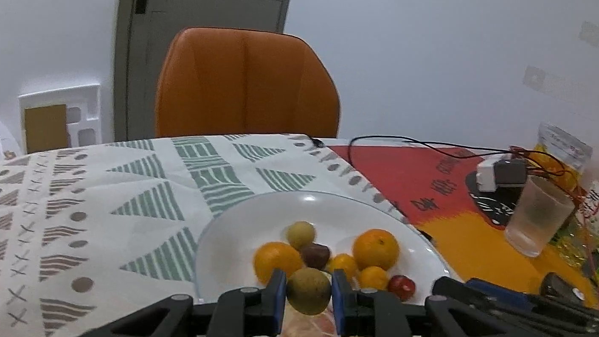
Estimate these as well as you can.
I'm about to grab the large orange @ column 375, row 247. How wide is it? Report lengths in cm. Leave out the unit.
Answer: 4.2
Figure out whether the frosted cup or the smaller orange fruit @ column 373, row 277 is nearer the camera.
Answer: smaller orange fruit
